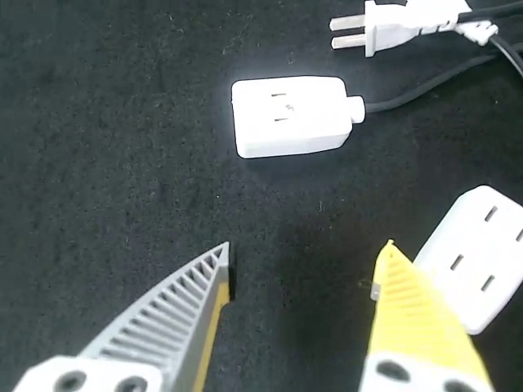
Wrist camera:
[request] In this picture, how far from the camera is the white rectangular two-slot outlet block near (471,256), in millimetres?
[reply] approximately 132 millimetres
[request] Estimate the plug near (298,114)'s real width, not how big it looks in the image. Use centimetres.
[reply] approximately 3 centimetres
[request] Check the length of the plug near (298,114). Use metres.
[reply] approximately 0.06 metres
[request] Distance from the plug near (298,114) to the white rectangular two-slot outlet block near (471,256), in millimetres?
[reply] approximately 83 millimetres
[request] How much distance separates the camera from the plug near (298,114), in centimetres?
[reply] approximately 16 centimetres
